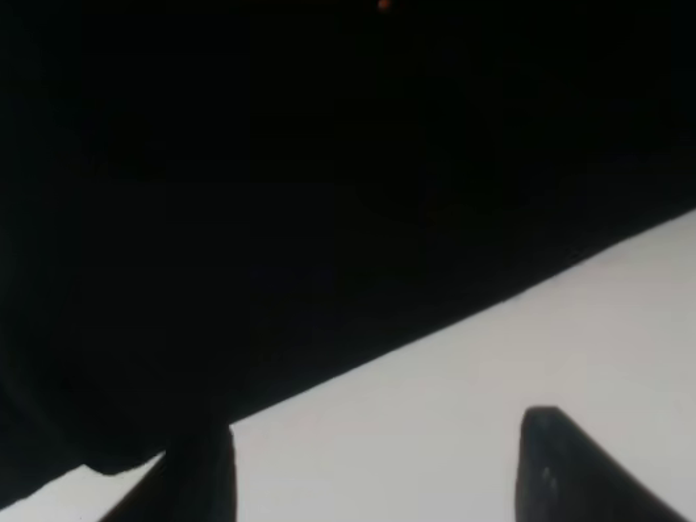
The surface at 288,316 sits 190 millimeters from the camera.
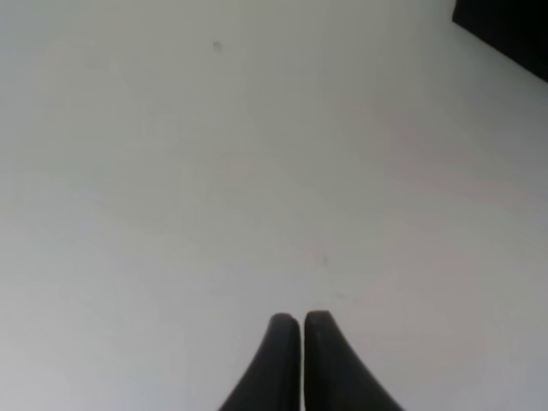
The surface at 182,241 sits 218 millimeters from the camera.
